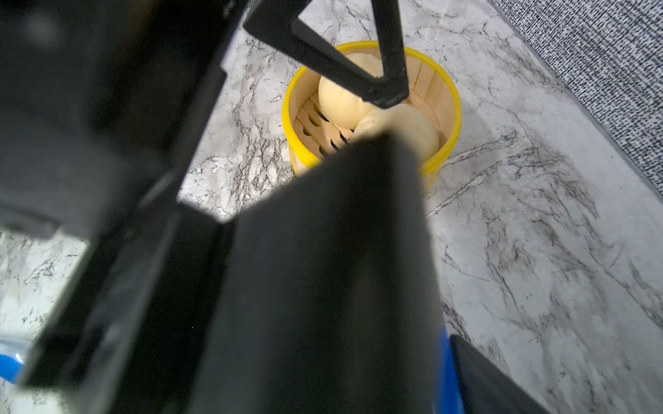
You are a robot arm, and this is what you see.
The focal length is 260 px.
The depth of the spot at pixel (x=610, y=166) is 28.4 cm.
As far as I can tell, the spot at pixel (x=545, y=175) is 28.0 cm from the camera.
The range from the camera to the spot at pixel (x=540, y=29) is 37.9 cm.
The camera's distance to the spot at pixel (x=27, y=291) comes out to 23.2 cm.
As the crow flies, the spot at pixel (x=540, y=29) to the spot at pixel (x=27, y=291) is 67.7 cm.
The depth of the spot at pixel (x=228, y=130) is 31.0 cm.
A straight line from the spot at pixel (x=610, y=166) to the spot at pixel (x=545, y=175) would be 6.9 cm long.
